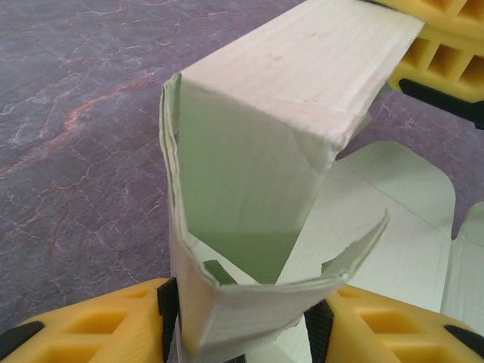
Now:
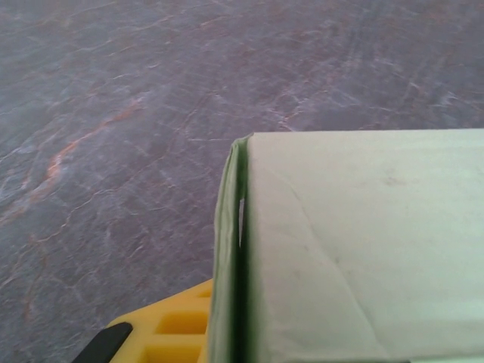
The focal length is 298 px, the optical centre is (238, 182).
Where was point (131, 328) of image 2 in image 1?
on the gripper
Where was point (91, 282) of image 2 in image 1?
[113, 230]
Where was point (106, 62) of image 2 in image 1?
[117, 30]
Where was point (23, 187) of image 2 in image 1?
[41, 136]
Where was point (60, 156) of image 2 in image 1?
[76, 112]
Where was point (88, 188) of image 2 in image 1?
[106, 147]
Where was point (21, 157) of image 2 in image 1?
[36, 107]
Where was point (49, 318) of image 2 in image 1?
[75, 256]
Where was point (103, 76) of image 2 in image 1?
[115, 43]
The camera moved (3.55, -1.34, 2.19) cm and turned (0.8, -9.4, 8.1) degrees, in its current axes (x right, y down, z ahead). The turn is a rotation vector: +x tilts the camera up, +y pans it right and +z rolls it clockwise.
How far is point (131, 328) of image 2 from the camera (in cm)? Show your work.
In image 1: it moves with the camera, so can't triangulate
Estimated depth ≈ 6.1 cm
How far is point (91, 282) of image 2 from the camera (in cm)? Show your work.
In image 1: (113, 230)
Lens distortion: small
With the camera's turn undone = (113, 230) rotated by (-0.8, 9.4, -8.1) degrees = (175, 245)
Shift in x = 175 - 91 = 84 px
Pixels from centre = 175 - 238 = -63 px
Depth = (focal length * move right - pixels from centre * move ahead) / shift = (298 * 3.55 - (-63) * 2.19) / 84 = (1057.9 - (-137.97)) / 84 = 1195.87 / 84 = 14.2 cm
